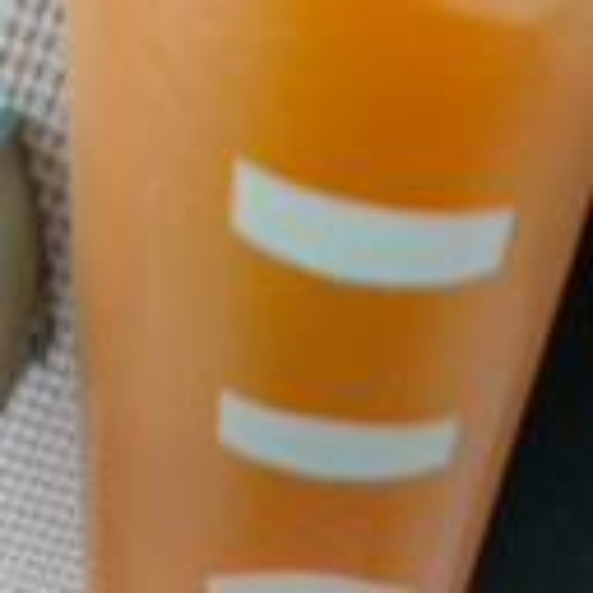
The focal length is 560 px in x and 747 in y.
From the lens, the spot at pixel <48, 396> is about 10.2 cm away.
From the lens, the spot at pixel <30, 484> is about 11.1 cm away.
From the lens, the spot at pixel <25, 81> is about 9.1 cm away.
From the lens, the spot at pixel <25, 85> is about 9.1 cm away.
